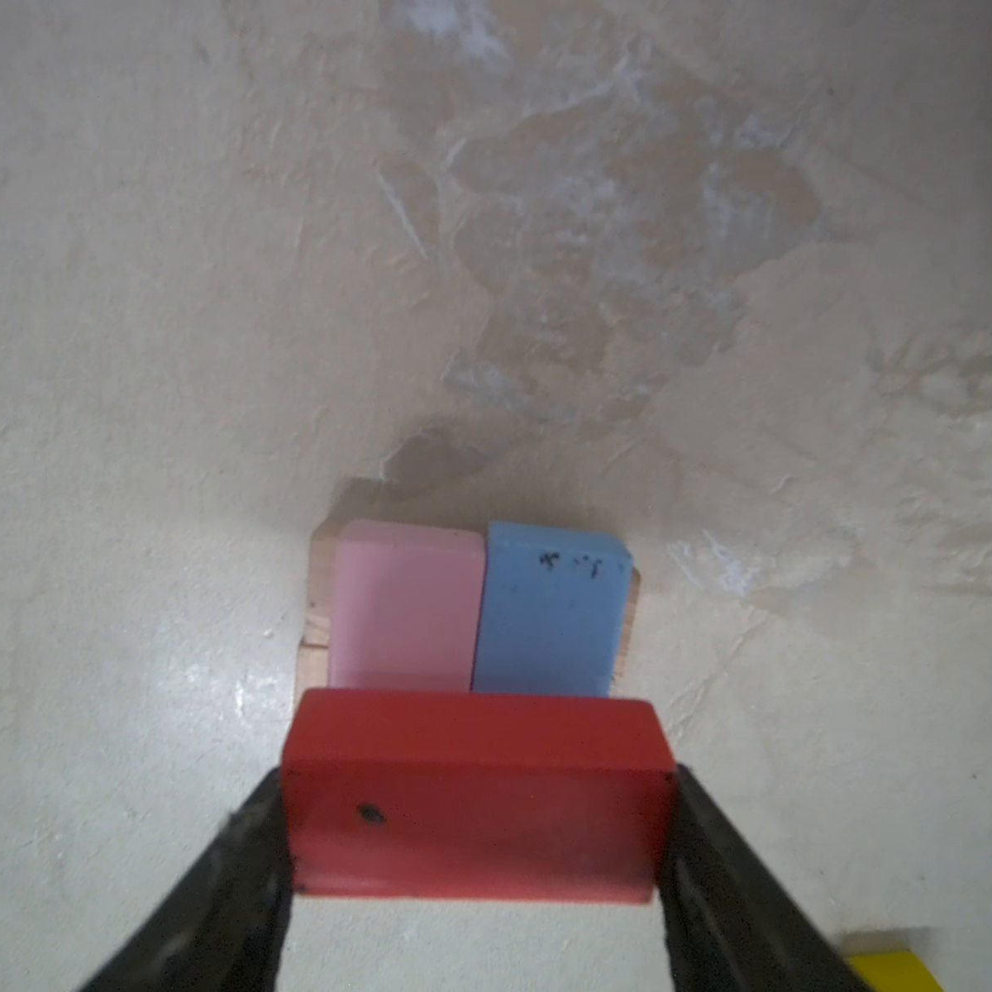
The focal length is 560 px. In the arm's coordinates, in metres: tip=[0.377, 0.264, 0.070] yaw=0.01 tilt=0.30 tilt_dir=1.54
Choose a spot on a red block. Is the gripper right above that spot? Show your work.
Red block: at (448, 794)
Where the gripper would land: (469, 808)
Gap right in the picture ~ -0.004 m
Gap up in the picture ~ 0.008 m
Picture right, in the arm's axes = (cos(yaw), sin(yaw)) = (cos(0.01), sin(0.01)) = (1.000, 0.010)
Picture up, in the arm's axes = (-sin(yaw), cos(yaw)) = (-0.010, 1.000)
Move = gap right * picture right + gap up * picture up = -0.004 * (1.000, 0.010) + 0.008 * (-0.010, 1.000) = (-0.004, 0.008) m
Target = tip + move = (0.377, 0.264) + (-0.004, 0.008) = (0.373, 0.272) m
Length of the move = sqrt((-0.004)**2 + 0.008**2) = 0.009 m
Lined up (within 0.02 m)? 0.009 < 0.02, so yes
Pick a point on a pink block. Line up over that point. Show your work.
Pink block: at (410, 573)
Where the gripper would land: (469, 808)
Gap right in the picture ~ -0.012 m
Gap up in the picture ~ 0.032 m
Picture right, in the arm's axes = (cos(yaw), sin(yaw)) = (cos(0.01), sin(0.01)) = (1.000, 0.010)
Picture up, in the arm's axes = (-sin(yaw), cos(yaw)) = (-0.010, 1.000)
Move = gap right * picture right + gap up * picture up = -0.012 * (1.000, 0.010) + 0.032 * (-0.010, 1.000) = (-0.012, 0.032) m
Target = tip + move = (0.377, 0.264) + (-0.012, 0.032) = (0.365, 0.296) m
Length of the move = sqrt((-0.012)**2 + 0.032**2) = 0.034 m
Lined up before the move (within 0.02 m)? 0.034 >= 0.02, so no
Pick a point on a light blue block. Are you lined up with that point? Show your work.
Light blue block: at (559, 576)
Where the gripper would land: (469, 808)
Gap right in the picture ~ 0.017 m
Gap up in the picture ~ 0.031 m
Picture right, in the arm's axes = (cos(yaw), sin(yaw)) = (cos(0.01), sin(0.01)) = (1.000, 0.010)
Picture up, in the arm's axes = (-sin(yaw), cos(yaw)) = (-0.010, 1.000)
Move = gap right * picture right + gap up * picture up = 0.017 * (1.000, 0.010) + 0.031 * (-0.010, 1.000) = (0.017, 0.031) m
Target = tip + move = (0.377, 0.264) + (0.017, 0.031) = (0.394, 0.295) m
Length of the move = sqrt(0.017**2 + 0.031**2) = 0.035 m
Lined up (within 0.02 m)? 0.035 >= 0.02, so no
